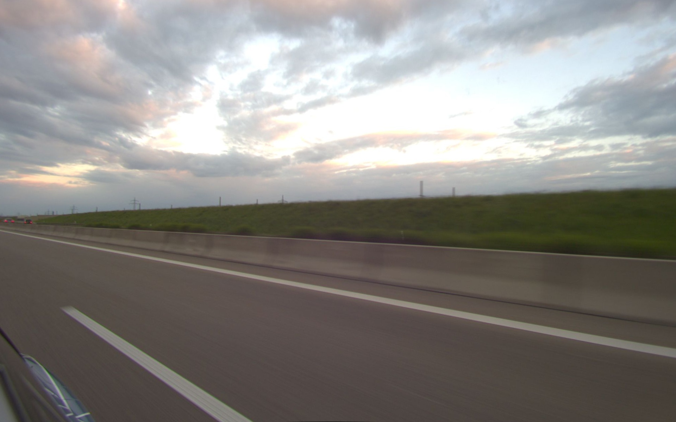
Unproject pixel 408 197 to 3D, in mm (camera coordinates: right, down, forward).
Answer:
(8142, -1247, 37621)

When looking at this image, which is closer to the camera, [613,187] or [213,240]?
[213,240]

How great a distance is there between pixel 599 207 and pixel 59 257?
31.8 meters

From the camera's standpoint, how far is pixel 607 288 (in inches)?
197

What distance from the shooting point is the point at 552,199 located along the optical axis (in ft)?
91.9

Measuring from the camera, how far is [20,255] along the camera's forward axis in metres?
15.3

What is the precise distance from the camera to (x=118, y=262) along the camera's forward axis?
12.0m

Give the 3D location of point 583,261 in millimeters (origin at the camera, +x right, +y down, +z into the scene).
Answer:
(3748, 744, 5239)

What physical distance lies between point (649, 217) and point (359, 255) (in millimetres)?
24451

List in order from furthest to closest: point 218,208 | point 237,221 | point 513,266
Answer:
1. point 218,208
2. point 237,221
3. point 513,266

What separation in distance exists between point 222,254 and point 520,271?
892 centimetres

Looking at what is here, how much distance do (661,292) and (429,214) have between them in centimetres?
2866

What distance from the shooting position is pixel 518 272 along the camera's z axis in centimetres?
578

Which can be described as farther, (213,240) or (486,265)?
(213,240)

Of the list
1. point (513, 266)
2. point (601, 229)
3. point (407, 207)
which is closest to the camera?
point (513, 266)

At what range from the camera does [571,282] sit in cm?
533

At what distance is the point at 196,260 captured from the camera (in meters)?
12.0

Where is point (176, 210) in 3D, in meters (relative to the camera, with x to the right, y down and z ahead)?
(-33.52, 0.18, 75.24)

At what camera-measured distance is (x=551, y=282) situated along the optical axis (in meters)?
5.47

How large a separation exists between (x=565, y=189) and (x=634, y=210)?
5.12 m

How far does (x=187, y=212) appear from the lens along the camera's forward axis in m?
69.6

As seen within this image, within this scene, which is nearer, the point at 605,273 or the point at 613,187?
the point at 605,273

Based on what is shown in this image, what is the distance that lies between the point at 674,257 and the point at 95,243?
80.4 feet
